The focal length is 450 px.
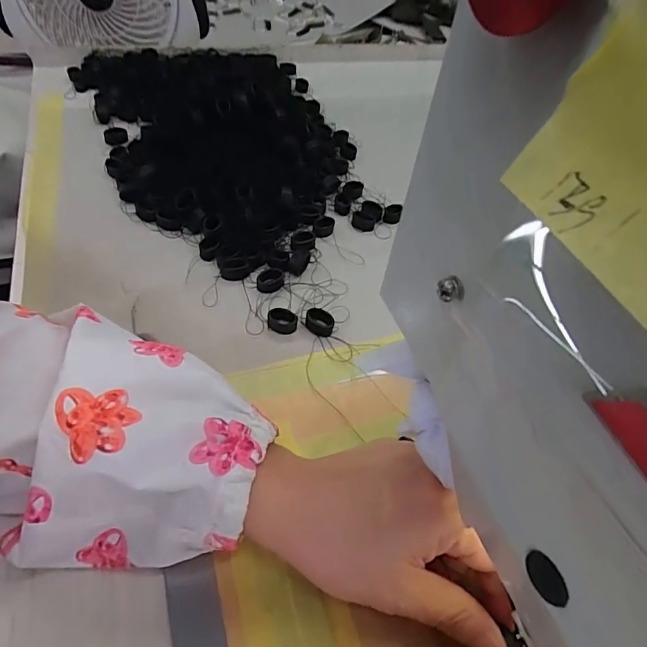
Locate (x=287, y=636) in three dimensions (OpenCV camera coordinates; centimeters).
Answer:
(-1.5, 13.4, 19.6)

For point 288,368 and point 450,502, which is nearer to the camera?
point 450,502

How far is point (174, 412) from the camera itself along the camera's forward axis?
0.630 feet

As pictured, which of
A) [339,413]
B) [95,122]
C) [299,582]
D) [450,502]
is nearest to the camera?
[450,502]

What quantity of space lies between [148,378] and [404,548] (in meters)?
0.13

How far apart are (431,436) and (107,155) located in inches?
14.91

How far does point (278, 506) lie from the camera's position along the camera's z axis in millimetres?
186

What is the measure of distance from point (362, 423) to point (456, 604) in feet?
0.34

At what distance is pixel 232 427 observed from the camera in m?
0.20

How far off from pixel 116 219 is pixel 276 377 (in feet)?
0.65

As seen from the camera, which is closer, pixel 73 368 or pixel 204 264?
pixel 73 368

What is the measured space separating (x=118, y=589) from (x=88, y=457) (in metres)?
0.08

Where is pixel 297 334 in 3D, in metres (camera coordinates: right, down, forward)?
(-0.018, 0.008, 0.306)

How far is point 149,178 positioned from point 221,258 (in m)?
0.12

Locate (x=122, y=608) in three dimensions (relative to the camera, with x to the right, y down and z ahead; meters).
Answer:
(-0.090, 0.127, 0.203)

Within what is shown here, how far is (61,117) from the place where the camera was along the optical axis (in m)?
0.49

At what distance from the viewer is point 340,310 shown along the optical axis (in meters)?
0.32

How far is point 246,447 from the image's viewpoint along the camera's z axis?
19.4cm

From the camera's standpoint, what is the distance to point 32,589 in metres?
0.20

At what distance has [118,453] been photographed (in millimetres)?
172

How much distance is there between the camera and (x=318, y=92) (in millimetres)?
535

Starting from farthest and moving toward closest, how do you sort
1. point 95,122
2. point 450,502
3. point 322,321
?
point 95,122 → point 322,321 → point 450,502

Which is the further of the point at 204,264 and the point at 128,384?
the point at 204,264
